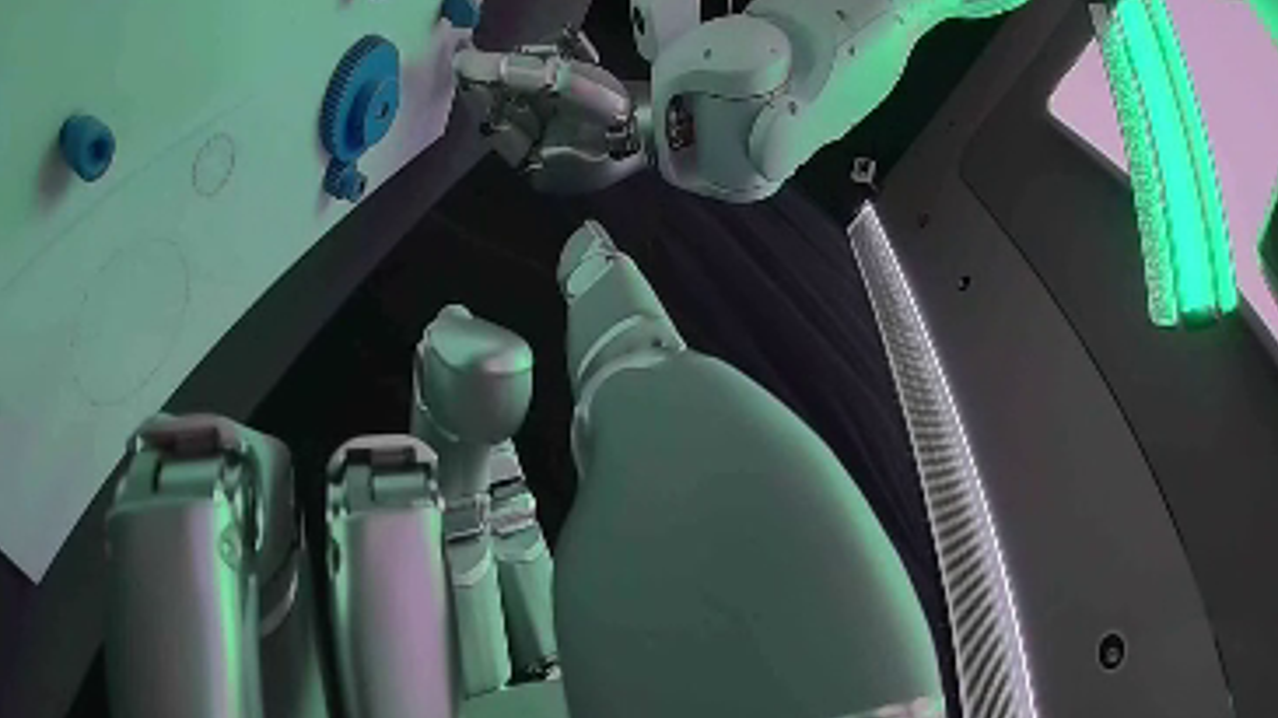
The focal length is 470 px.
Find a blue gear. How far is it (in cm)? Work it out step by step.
Position in the image: (362, 96)
Opposite edges: (341, 162), (382, 39)
Apparent size = sqrt((382 - 341)**2 + (162 - 39)**2) = 130 px
True size ~ 5.8 cm
Depth = focal length * true size / apparent size = 470 * 5.8 / 130 = 21.0 cm
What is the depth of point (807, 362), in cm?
141.7
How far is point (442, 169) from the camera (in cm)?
44.8
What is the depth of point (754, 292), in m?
1.435
